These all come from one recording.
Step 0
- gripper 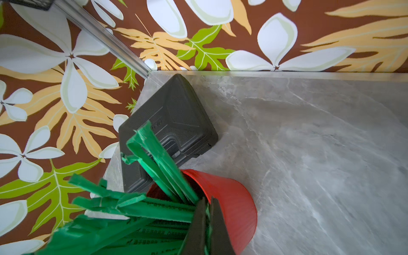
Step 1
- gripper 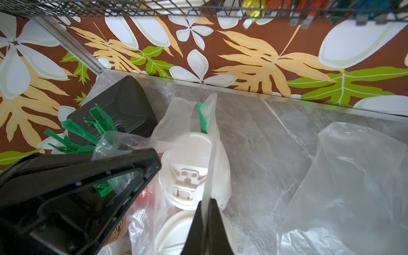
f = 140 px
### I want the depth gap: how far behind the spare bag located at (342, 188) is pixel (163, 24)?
approximately 102 mm

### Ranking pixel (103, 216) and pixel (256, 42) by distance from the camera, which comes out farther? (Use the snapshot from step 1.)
pixel (256, 42)

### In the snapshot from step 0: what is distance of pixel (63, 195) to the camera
approximately 448 mm

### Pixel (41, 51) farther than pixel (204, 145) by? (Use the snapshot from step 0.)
approximately 71 mm

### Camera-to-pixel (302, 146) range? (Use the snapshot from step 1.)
approximately 320 mm

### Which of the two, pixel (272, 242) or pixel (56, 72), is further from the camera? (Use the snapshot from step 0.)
pixel (56, 72)

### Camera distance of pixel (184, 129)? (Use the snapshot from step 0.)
approximately 280 mm

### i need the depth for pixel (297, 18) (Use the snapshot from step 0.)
approximately 211 mm

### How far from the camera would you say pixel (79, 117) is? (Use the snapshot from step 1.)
approximately 414 mm

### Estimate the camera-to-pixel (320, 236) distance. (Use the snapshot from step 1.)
approximately 216 mm

